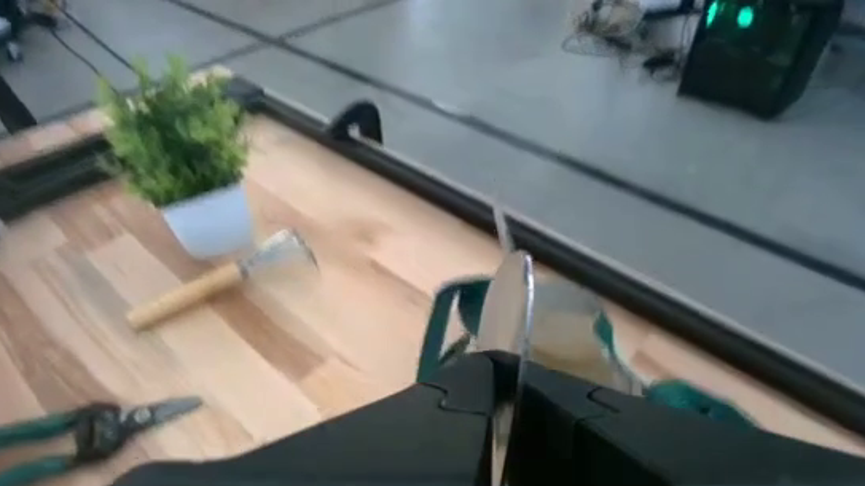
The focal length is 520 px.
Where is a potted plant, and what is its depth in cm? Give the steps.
Pixel: (177, 141)
Endpoints: (168, 69), (187, 250)
Apparent size = √((187 − 168)² + (250 − 69)²) = 182 px
True size ≈ 14.6 cm
Distance from the camera = focal length × true size ÷ apparent size = 520 × 14.6 ÷ 182 = 41.7 cm
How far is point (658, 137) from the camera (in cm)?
232.2
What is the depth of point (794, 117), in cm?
240.3
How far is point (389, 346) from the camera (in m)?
0.404
